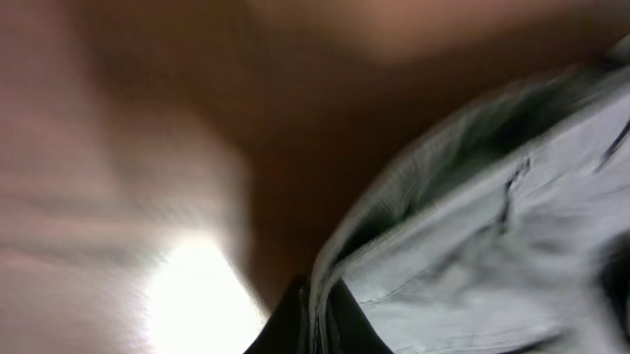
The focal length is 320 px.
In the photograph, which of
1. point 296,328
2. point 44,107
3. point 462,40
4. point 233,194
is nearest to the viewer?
point 296,328

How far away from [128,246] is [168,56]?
0.075 m

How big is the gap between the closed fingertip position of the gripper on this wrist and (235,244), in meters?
0.062

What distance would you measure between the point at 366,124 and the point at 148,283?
121 millimetres

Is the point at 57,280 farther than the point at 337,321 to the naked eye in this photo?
Yes

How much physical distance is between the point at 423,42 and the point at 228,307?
0.523ft

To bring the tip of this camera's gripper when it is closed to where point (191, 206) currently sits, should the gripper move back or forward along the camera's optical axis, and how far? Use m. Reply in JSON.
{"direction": "forward", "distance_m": 0.037}

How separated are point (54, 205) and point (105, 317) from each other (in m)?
0.051

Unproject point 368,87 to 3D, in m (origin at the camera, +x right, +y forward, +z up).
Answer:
(0.024, 0.151, 0.043)

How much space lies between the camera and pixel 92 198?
0.384 ft

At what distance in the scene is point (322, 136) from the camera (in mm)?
148

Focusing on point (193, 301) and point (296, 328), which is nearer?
point (296, 328)

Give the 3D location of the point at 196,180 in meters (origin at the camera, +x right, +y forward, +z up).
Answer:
(-0.050, 0.131, -0.001)

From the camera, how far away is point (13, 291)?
115mm

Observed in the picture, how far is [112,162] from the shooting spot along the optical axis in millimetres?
117

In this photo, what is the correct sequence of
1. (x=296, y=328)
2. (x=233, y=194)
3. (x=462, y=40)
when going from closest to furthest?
(x=296, y=328)
(x=233, y=194)
(x=462, y=40)

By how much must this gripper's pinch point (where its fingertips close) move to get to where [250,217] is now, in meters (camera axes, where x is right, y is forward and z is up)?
(-0.030, 0.049, 0.016)

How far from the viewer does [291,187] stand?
0.488ft

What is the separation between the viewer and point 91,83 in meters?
0.108

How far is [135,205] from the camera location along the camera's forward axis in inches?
4.88

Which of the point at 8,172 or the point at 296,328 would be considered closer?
the point at 296,328

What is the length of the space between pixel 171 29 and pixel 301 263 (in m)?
0.117

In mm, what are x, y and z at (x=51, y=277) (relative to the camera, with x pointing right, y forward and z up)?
(-100, 119, -38)

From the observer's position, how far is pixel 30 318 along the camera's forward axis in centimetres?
11.9

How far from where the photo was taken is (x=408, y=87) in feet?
0.524

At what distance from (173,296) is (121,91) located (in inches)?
3.44

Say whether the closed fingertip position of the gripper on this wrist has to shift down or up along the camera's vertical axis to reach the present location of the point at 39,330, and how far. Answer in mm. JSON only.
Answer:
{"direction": "down", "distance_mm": 25}
